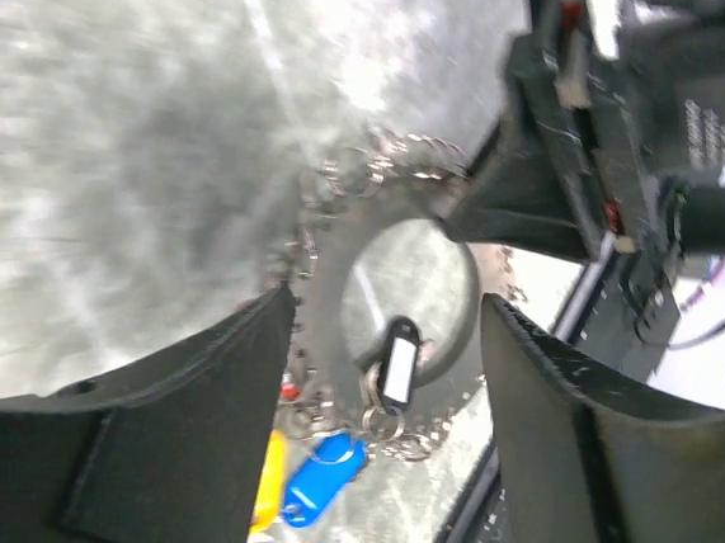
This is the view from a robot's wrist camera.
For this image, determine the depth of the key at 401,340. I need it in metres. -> roughly 0.253 m
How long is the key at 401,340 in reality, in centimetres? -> roughly 4.7 cm
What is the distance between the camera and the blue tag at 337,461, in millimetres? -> roughly 232 mm
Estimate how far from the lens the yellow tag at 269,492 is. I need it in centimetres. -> roughly 20.9 cm
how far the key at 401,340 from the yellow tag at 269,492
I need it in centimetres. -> roughly 9.1 cm
